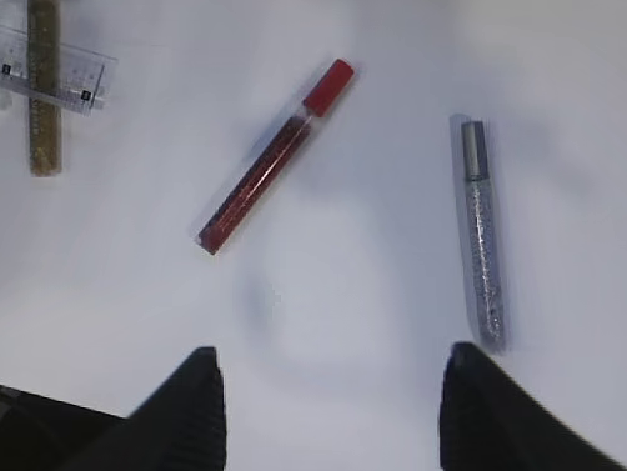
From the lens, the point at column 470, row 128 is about 0.34 metres away.
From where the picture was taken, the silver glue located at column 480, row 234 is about 0.34 metres away.
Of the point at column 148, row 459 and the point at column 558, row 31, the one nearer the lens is the point at column 148, row 459.
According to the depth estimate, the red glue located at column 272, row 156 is 0.34 metres from the camera.
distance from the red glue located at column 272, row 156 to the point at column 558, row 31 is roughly 0.18 metres
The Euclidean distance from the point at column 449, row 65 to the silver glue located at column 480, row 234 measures 0.10 metres.
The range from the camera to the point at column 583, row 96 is 0.34 metres.
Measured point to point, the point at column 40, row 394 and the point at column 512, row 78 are 0.32 metres apart.
